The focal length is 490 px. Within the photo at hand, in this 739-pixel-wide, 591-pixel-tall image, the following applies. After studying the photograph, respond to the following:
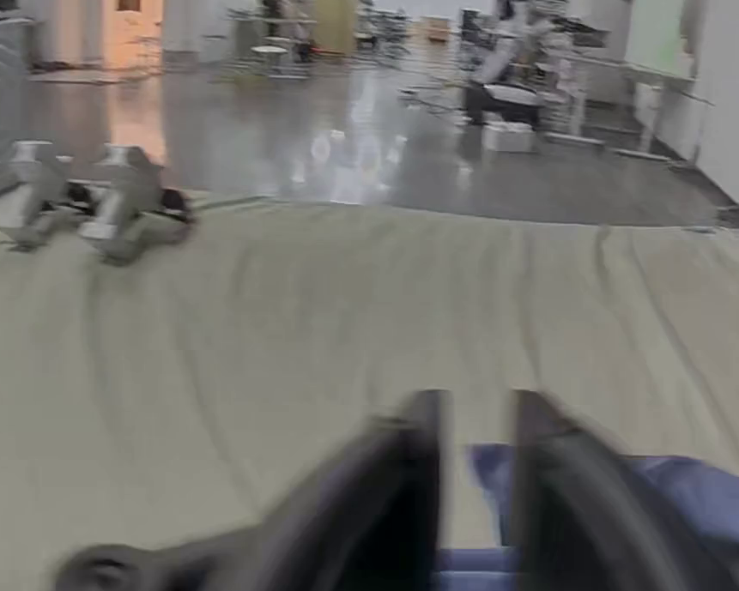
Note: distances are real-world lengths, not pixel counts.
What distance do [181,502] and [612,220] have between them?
2.452m

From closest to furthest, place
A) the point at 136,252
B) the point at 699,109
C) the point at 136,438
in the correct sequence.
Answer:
the point at 136,438
the point at 136,252
the point at 699,109

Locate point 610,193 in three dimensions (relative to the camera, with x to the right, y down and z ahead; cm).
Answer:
(145.5, -59.0, 266.0)

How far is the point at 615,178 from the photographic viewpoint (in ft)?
9.637

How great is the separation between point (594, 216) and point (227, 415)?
2342 millimetres

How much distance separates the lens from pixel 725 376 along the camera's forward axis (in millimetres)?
524

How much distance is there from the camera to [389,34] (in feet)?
19.873

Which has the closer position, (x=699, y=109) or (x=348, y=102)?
(x=699, y=109)

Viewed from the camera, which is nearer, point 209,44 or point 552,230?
point 552,230

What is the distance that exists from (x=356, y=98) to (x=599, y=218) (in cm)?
326.8

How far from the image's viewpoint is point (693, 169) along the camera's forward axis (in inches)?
123.61

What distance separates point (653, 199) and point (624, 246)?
7.105 feet

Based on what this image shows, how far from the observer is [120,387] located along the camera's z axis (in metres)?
0.519

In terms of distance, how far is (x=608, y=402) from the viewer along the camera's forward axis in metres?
0.512

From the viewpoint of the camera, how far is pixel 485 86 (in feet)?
12.359

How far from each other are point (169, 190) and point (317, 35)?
20.679ft

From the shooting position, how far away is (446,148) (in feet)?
11.101

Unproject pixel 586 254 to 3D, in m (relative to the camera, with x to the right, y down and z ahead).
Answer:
(0.395, -0.067, 0.832)

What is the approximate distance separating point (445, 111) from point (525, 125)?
1.315 metres

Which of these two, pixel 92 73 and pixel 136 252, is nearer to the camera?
pixel 136 252

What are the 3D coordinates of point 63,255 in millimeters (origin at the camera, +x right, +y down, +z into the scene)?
(-534, -40, 758)

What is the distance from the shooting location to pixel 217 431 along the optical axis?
18.97 inches

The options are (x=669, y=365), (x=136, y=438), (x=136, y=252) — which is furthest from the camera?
(x=136, y=252)
